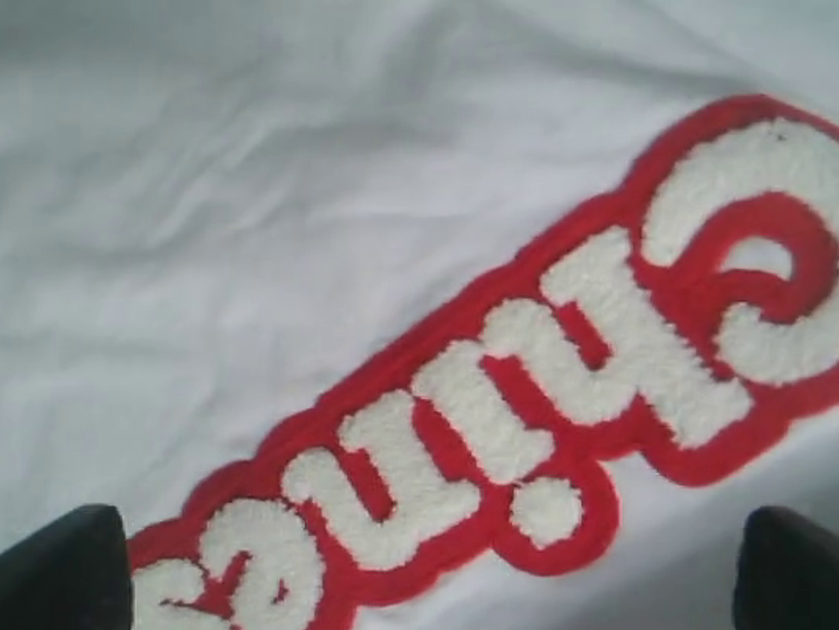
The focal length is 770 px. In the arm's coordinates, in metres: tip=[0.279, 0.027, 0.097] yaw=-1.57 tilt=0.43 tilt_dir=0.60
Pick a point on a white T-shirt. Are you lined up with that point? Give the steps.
White T-shirt: at (201, 205)
Going straight down, the gripper lands at: (522, 464)
Gap right in the picture ≈ -0.106 m
Gap up in the picture ≈ 0.077 m
Picture right, in the arm's axes = (cos(yaw), sin(yaw)) = (cos(-1.57), sin(-1.57)) = (0.001, -1.000)
Picture up, in the arm's axes = (-sin(yaw), cos(yaw)) = (1.000, 0.001)
Move = gap right · picture right + gap up · picture up = -0.106 · (0.001, -1.000) + 0.077 · (1.000, 0.001) = (0.077, 0.106) m
Target = tip + move = (0.279, 0.027) + (0.077, 0.106) = (0.356, 0.133) m
Distance to move = √(0.077² + 0.106²) = 0.131 m
Lined up (within 0.02 m)? 0.131 ≥ 0.02, so no
